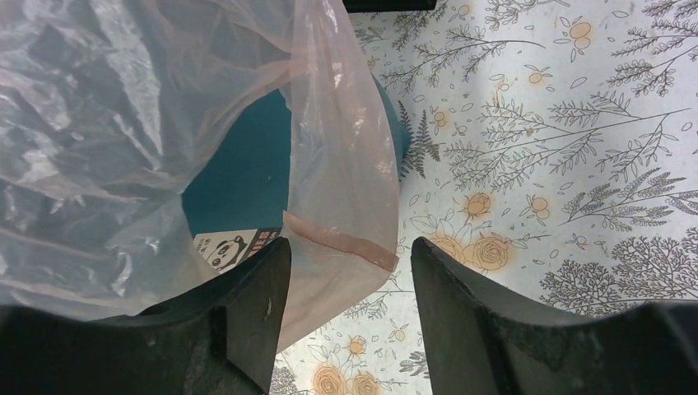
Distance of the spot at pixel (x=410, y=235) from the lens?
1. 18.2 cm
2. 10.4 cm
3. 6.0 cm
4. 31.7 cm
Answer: 4. 31.7 cm
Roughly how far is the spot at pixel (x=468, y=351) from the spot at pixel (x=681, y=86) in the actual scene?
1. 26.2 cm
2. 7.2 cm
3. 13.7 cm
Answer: 1. 26.2 cm
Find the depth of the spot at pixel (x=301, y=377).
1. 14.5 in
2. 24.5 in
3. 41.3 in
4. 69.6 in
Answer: 1. 14.5 in
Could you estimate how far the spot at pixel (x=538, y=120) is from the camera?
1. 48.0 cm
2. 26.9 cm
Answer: 2. 26.9 cm
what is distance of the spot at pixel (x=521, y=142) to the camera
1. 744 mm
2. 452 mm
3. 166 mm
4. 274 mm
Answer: 4. 274 mm
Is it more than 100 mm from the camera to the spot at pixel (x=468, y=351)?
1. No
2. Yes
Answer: 1. No
